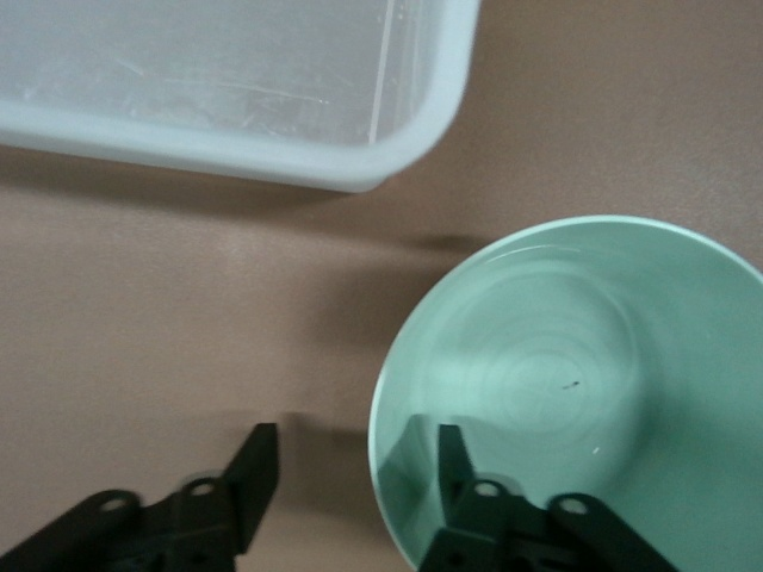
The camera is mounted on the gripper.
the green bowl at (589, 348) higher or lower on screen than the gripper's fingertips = higher
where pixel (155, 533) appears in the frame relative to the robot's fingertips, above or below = below
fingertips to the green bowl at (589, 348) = 8.3 cm right, then 4.2 cm up, then 0.3 cm forward
